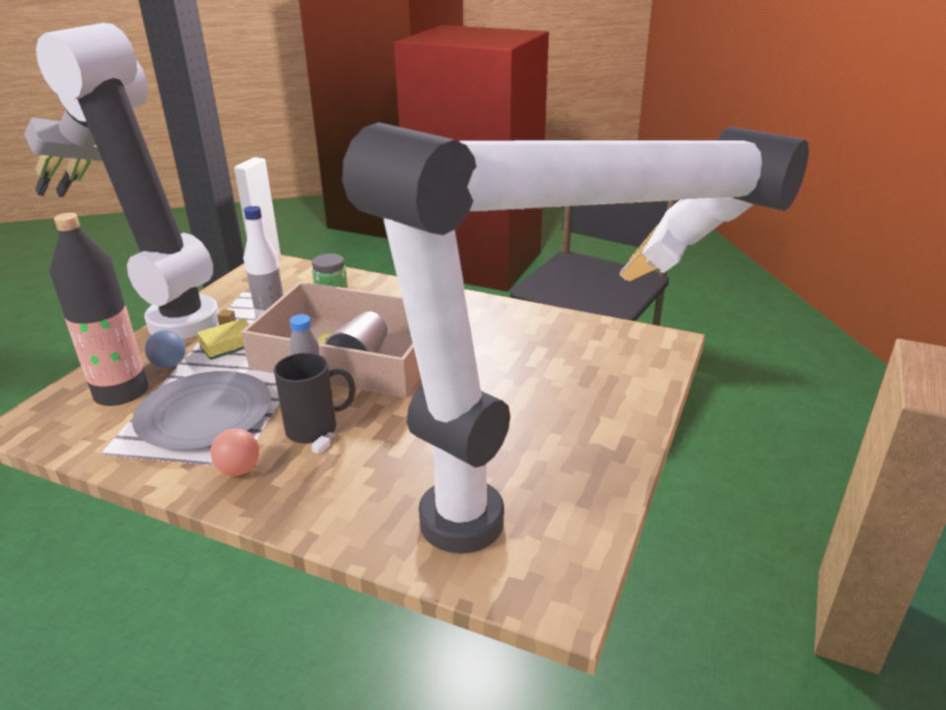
What's the z-distance of point (377, 253) from the camera?
a. 7.6m b. 2.0m c. 3.9m d. 1.0m
c.
Estimate how far the ball at (235, 452) lies from the plate at (200, 409) in the physical scene.
a. 0.4m b. 0.2m c. 0.6m d. 1.0m
b.
dist the bottle at (96, 316) to the block at (226, 317)?
a. 0.2m b. 0.3m
b.
How far does the block at (226, 317) lie from the point of view of this shot?
a. 1.4m b. 0.8m
a.
For point (341, 289) and the plate at (200, 409), whose distance to the camera is larger?
a. the plate at (200, 409) b. point (341, 289)
b.
Give an estimate of the distance between point (425, 427) and point (184, 294).
a. 0.7m b. 1.1m
a.
From where this photo was taken, how far away is the bottle at (96, 316)?
a. 0.7m b. 1.1m c. 2.0m d. 3.4m
b.
If I drew a straight line from point (558, 144) to point (565, 266), how long would it be?
a. 2.0m b. 1.4m
a.
